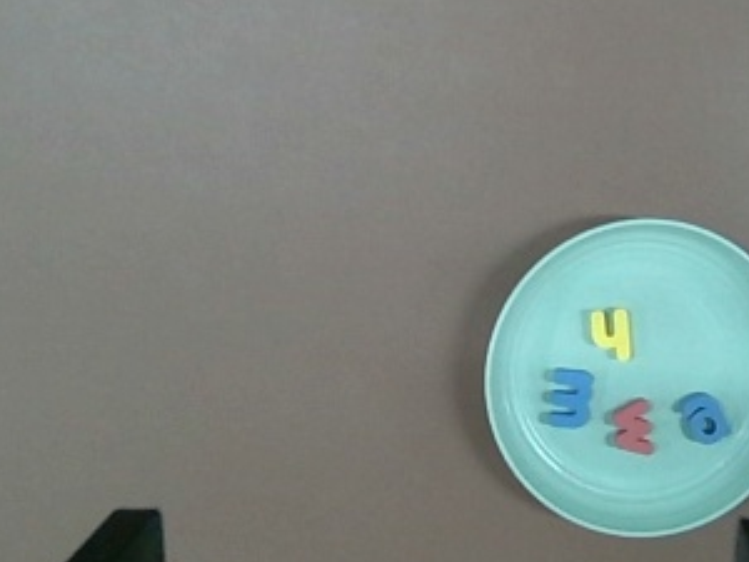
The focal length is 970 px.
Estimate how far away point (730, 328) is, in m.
0.621
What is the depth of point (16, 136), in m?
0.591
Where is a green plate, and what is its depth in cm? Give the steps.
Location: (712, 328)
Edge pixels: (644, 221), (644, 535)
Apparent size = 535 - 221 = 314 px
True size ≈ 19.7 cm
Depth = focal length · true size / apparent size = 970 · 19.7 / 314 = 60.9 cm
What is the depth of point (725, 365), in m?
0.622
